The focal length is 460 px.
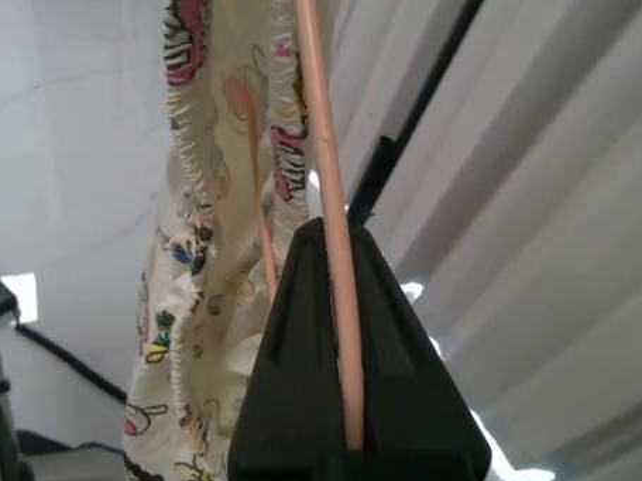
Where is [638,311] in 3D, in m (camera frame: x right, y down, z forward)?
(0.573, 0.128, 0.853)

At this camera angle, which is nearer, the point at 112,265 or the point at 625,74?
the point at 625,74

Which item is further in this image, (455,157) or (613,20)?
(455,157)

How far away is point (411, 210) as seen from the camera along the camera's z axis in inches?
52.81

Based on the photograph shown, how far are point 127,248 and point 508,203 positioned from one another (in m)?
1.02

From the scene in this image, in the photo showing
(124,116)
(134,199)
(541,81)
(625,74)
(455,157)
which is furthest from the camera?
(124,116)

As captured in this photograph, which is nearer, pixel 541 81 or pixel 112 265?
pixel 541 81

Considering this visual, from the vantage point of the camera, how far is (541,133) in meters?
0.98

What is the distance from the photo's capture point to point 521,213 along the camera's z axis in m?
1.04

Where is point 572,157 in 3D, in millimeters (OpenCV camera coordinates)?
(496, -165, 931)

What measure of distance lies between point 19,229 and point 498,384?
4.411ft

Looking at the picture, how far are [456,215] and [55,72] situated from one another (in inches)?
64.44

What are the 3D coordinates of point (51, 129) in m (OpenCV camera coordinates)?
(-0.949, -0.393, 1.535)

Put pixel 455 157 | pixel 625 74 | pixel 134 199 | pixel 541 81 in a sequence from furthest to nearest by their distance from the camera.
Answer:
pixel 134 199 > pixel 455 157 > pixel 541 81 > pixel 625 74

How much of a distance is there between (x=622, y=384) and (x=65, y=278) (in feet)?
4.26

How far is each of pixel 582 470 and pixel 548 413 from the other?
12.4 centimetres

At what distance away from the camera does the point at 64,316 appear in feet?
3.62

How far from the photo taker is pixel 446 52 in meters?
1.17

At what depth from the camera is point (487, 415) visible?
1.17 metres

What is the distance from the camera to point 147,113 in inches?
68.34

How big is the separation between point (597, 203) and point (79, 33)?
7.018ft

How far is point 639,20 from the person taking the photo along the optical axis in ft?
2.60

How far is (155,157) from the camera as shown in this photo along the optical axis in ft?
5.19
